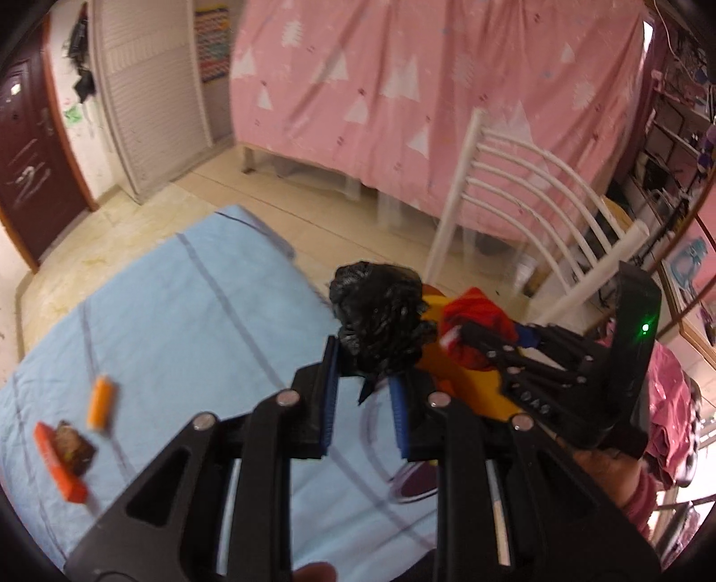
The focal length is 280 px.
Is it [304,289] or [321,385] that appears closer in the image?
[321,385]

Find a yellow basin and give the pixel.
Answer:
(465, 380)

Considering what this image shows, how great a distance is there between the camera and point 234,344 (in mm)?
206

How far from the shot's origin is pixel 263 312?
226mm

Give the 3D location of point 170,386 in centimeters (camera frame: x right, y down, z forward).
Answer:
(-15.7, 8.5, 17.4)

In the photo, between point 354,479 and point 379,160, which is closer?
point 354,479

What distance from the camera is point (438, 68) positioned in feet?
2.711

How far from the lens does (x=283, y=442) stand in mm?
63

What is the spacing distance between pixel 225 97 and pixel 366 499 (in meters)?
2.572

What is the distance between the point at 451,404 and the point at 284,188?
1.738m

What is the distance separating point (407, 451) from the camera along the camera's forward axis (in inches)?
2.60

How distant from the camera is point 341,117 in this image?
3.785 feet

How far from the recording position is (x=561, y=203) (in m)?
0.865

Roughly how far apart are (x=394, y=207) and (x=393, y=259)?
0.833ft

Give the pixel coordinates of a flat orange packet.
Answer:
[56,465]

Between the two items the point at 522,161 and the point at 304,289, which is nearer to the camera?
the point at 304,289

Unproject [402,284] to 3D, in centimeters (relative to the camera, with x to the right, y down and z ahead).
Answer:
(1.5, 0.0, 10.4)

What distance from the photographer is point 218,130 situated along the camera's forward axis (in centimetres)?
185.4

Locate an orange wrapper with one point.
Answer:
[101, 402]

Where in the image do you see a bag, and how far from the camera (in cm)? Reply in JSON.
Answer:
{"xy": [380, 322], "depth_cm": 9.7}

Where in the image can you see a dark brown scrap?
(74, 447)

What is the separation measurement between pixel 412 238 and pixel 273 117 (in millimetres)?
1037

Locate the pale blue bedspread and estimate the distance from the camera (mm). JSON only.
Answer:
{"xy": [188, 313], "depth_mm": 218}
